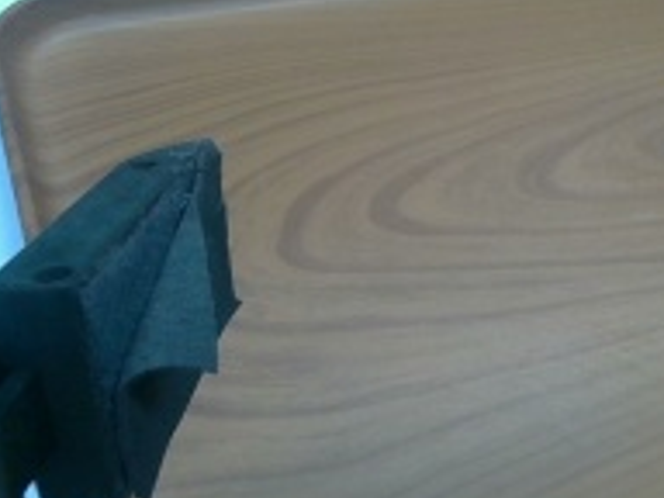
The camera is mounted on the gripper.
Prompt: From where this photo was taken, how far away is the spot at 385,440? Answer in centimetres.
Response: 15.5 cm

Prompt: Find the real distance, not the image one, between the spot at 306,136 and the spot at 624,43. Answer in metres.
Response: 0.132 m

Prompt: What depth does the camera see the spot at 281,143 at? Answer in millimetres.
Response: 216 mm

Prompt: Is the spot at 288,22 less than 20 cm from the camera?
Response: no

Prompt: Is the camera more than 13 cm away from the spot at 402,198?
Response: yes

